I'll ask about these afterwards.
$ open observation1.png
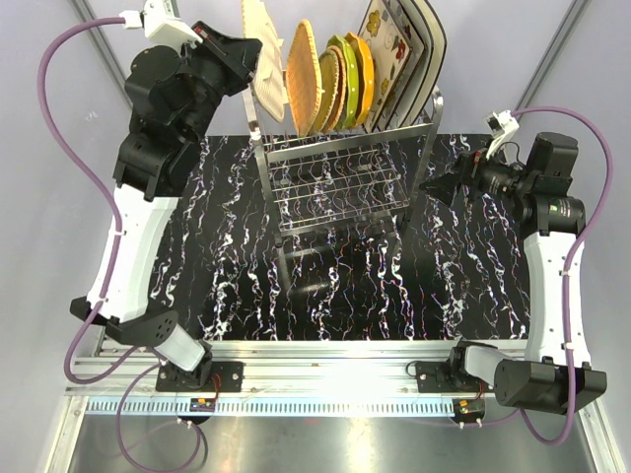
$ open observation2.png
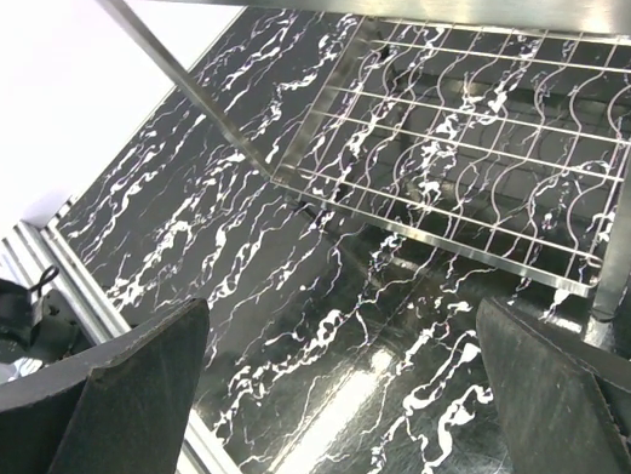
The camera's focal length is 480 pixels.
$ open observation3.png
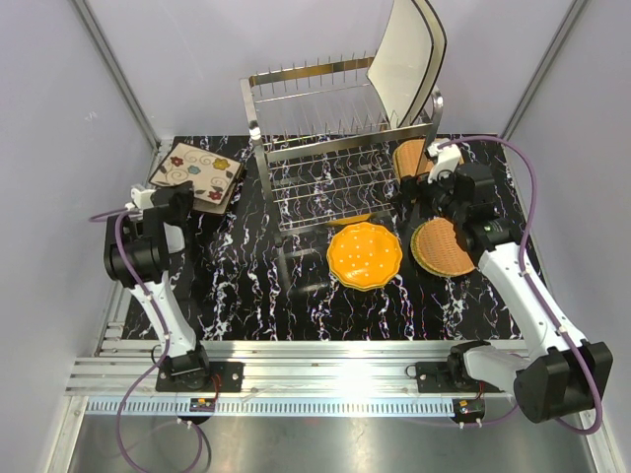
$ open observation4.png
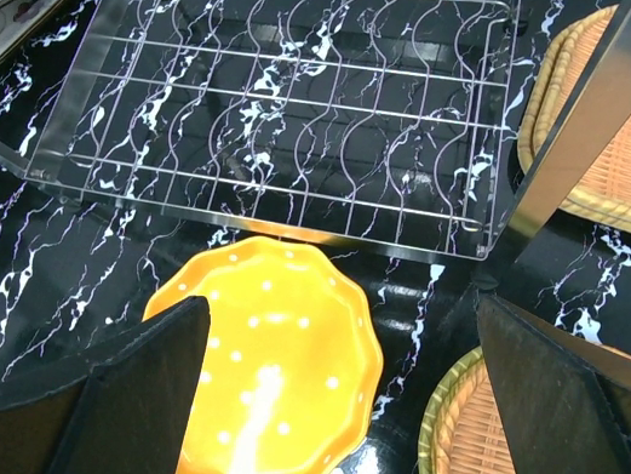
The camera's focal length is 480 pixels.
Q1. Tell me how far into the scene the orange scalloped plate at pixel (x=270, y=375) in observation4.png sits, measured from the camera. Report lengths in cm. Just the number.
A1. 35.7

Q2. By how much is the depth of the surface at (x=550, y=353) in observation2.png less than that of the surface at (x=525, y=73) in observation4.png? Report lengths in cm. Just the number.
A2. 34.0

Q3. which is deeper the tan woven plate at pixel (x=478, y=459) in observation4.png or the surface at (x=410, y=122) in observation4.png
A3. surface at (x=410, y=122) in observation4.png

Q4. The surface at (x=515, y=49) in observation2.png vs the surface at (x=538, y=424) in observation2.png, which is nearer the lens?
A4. surface at (x=538, y=424) in observation2.png

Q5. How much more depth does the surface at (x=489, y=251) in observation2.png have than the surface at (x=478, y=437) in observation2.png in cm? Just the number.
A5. 6.7

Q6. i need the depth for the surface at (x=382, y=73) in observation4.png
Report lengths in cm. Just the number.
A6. 45.4

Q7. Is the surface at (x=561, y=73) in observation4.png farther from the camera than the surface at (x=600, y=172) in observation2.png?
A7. No.

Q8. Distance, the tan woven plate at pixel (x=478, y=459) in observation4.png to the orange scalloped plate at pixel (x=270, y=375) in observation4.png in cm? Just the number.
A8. 16.0

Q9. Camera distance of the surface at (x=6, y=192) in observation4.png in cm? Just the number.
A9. 48.4

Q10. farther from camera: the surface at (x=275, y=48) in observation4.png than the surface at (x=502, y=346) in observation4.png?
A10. Yes.

